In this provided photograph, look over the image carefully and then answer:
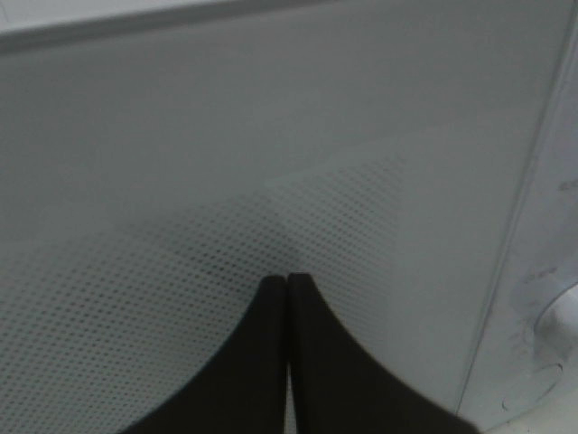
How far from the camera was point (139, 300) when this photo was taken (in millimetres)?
118

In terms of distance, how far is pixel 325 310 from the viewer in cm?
9.5

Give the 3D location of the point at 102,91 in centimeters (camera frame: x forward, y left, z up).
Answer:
(9.4, 3.9, 2.2)

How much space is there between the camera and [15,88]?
89mm

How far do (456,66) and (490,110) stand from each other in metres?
0.021

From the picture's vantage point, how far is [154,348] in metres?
0.127

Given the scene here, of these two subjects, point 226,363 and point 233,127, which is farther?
point 233,127

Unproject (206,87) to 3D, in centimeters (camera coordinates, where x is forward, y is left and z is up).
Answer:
(10.0, 1.8, 2.5)

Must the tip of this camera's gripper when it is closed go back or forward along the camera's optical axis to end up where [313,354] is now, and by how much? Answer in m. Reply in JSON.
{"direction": "back", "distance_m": 0.041}

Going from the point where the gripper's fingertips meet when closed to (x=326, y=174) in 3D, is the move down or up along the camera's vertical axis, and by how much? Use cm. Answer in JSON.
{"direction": "up", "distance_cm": 3.8}

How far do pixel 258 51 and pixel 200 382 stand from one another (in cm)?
6.9

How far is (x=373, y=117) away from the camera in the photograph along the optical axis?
0.119 metres

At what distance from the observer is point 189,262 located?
4.66 inches

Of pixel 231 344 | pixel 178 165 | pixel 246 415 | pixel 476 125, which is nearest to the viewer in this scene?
pixel 246 415

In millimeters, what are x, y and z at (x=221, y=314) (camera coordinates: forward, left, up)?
(130, 19, -34)

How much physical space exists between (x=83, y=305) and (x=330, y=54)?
87 mm

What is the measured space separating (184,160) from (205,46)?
26mm

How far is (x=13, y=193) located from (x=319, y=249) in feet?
0.259

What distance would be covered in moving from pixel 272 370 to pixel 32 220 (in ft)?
0.210

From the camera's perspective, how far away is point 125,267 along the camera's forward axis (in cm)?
11.3

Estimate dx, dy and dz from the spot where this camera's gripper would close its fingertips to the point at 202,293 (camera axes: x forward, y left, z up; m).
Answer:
(0.004, 0.024, 0.005)

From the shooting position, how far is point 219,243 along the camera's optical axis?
11.9 centimetres

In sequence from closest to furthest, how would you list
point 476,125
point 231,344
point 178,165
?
point 231,344, point 178,165, point 476,125

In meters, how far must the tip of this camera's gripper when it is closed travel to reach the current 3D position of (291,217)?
0.026

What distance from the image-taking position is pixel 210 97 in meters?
0.101

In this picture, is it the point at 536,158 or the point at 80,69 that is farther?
the point at 536,158

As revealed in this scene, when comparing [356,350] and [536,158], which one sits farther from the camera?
[536,158]
